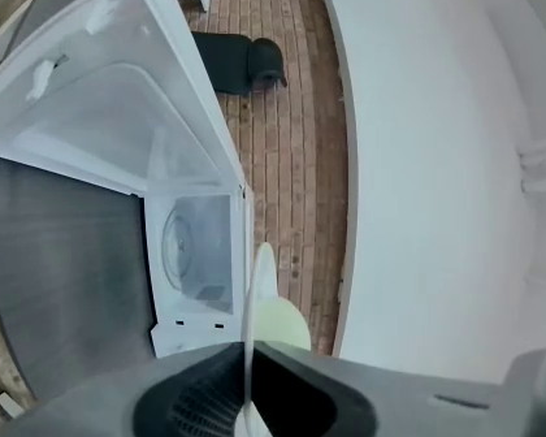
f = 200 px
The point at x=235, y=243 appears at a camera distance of 40.9 cm.
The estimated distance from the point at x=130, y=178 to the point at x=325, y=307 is 97.0 cm.
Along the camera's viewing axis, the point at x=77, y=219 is 22.9 cm out.
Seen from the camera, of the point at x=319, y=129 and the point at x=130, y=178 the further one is the point at x=319, y=129.
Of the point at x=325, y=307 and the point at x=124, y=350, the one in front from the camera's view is the point at x=124, y=350.
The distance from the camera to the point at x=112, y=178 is 25.9 cm.
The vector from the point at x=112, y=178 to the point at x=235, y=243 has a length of 26.4 cm.
